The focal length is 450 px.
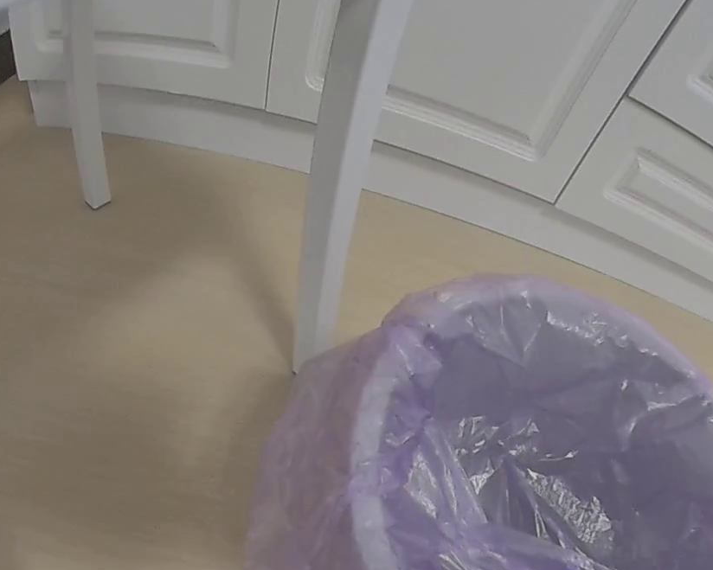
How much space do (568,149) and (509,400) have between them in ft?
1.426

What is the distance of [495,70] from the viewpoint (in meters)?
0.505

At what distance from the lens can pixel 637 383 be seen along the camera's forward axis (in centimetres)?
21.5

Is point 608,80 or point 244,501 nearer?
point 244,501

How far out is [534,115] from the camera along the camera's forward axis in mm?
527

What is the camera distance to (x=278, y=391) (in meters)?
0.427

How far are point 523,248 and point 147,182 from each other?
0.532 m

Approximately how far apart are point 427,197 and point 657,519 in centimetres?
53.2

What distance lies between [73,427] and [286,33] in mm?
468

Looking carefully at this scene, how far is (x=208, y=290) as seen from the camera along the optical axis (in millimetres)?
502

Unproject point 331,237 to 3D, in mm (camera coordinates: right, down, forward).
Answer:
(-16, -31, 308)

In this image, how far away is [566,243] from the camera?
643mm

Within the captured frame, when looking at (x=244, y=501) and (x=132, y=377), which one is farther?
(x=132, y=377)

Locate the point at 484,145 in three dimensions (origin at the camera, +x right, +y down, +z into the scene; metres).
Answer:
(0.153, -0.183, 0.571)

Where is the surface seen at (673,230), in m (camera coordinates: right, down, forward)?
(0.446, -0.107, 0.562)

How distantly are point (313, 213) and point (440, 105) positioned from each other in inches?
13.11

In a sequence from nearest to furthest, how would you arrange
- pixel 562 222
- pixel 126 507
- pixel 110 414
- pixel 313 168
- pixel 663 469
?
pixel 663 469, pixel 313 168, pixel 126 507, pixel 110 414, pixel 562 222

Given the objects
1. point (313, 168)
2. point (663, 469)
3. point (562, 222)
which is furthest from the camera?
point (562, 222)

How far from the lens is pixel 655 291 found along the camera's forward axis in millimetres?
647

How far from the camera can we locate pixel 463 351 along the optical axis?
202mm

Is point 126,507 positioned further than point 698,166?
No

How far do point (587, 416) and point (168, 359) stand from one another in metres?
0.379

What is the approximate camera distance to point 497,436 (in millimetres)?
234
